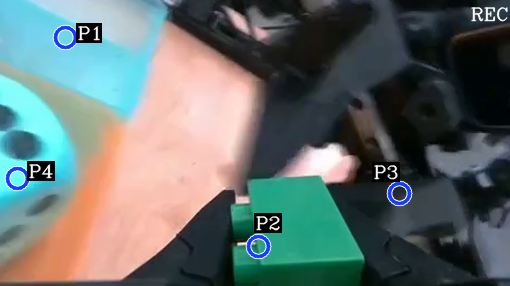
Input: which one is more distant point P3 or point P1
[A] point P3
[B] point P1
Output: [B] point P1
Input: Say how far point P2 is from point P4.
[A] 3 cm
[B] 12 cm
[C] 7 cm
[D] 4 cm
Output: [B] 12 cm
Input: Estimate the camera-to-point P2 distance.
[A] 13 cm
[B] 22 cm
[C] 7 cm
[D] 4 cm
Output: [C] 7 cm
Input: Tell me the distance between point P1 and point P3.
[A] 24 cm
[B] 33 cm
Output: [B] 33 cm
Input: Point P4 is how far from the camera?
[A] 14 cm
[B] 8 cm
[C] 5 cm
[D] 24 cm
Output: [A] 14 cm
